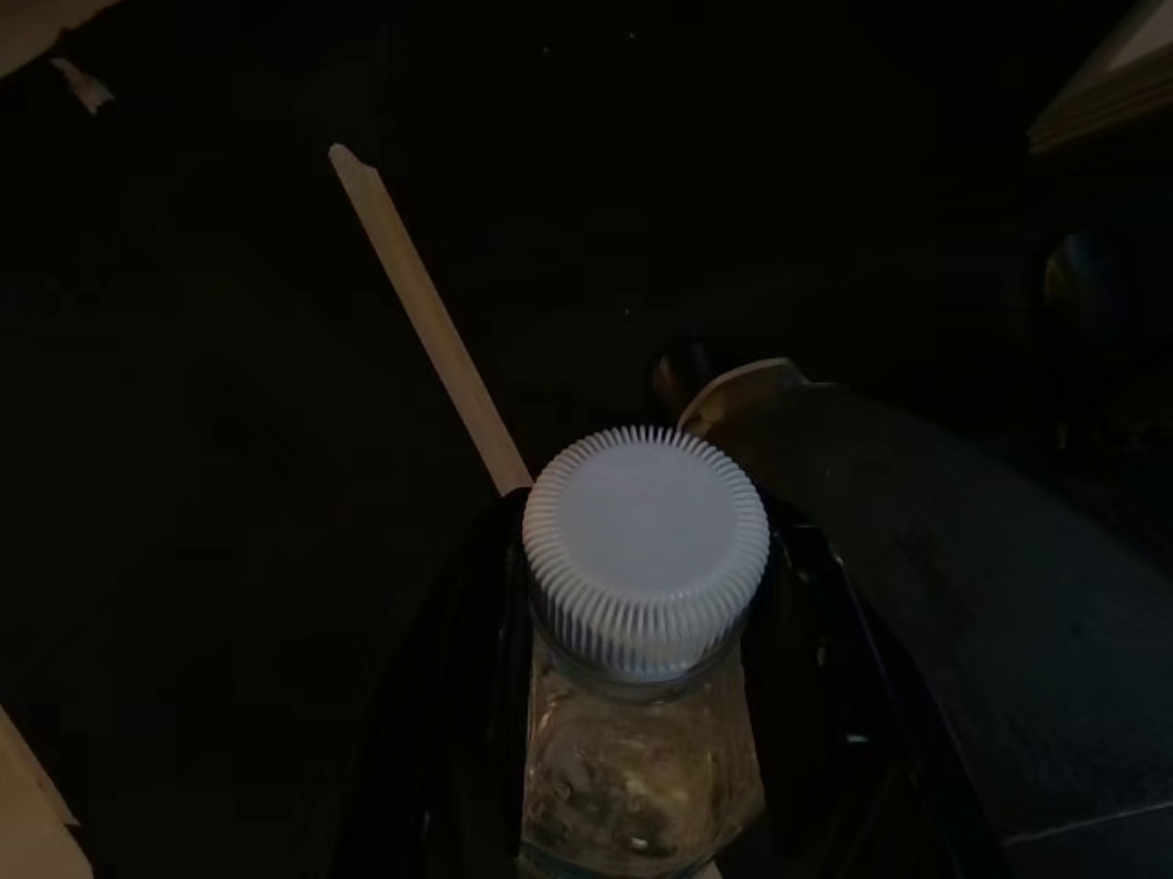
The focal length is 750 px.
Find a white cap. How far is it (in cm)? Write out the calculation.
Location: (646, 531)
Edge pixels: (531, 496), (747, 604)
Apparent size = sqrt((747 - 531)^2 + (604 - 496)^2) = 241 px
Actual size: about 2.8 cm
Distance = focal length * actual size / apparent size = 750 * 2.8 / 241 = 8.7 cm
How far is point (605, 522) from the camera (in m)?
0.085
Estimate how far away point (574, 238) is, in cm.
57.9
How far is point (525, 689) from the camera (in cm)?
8.3
